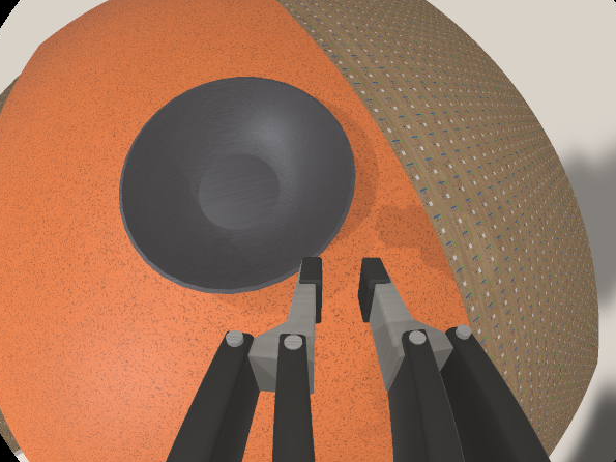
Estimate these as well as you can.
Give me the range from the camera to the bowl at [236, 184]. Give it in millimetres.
209 millimetres
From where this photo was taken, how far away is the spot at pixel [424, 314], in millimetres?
210 millimetres
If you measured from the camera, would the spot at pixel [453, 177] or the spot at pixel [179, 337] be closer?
The spot at pixel [179, 337]
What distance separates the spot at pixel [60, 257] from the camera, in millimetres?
160 millimetres
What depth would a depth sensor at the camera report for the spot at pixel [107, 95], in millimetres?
216 millimetres
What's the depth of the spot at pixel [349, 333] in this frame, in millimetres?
196 millimetres
